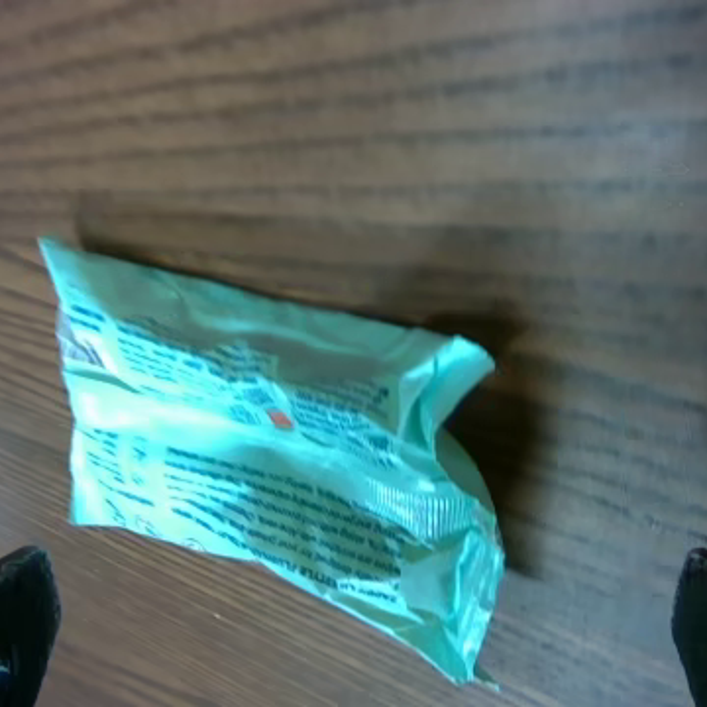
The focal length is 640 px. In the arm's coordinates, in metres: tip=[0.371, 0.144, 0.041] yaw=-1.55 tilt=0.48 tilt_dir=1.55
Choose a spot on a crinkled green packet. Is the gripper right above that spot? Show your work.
Crinkled green packet: pixel (266, 454)
Spot straight below the gripper: (424, 498)
Error right in the picture ≈ -0.036 m
Error up in the picture ≈ -0.003 m
Picture right, in the arm's axes = (cos(yaw), sin(yaw)) = (cos(-1.55), sin(-1.55)) = (0.021, -1.000)
Picture up, in the arm's axes = (-sin(yaw), cos(yaw)) = (1.000, 0.021)
Move = error right * picture right + error up * picture up = -0.036 * (0.021, -1.000) + (-0.003) * (1.000, 0.021) = (-0.004, 0.036) m
New position = tip + move = (0.371, 0.144) + (-0.004, 0.036) = (0.367, 0.180) m
Length of the move = sqrt((-0.004)^2 + 0.036^2) = 0.036 m
Lined up (within 0.02 m)? 0.036 >= 0.02, so no
